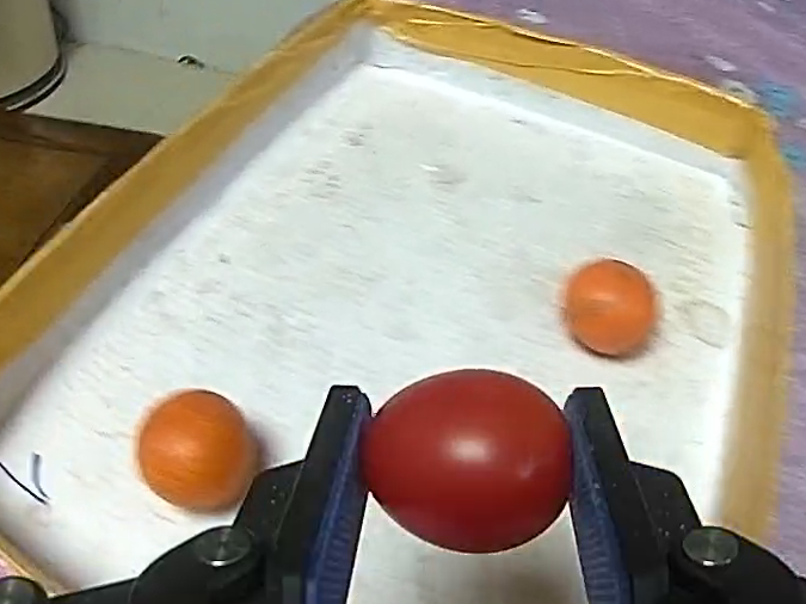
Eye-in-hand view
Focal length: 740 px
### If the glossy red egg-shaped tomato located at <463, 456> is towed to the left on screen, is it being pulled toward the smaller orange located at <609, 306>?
no

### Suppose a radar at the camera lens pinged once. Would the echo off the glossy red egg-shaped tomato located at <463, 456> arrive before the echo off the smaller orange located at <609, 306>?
yes

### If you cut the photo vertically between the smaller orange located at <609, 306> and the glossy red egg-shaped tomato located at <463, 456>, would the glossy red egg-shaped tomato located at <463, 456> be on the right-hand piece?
no

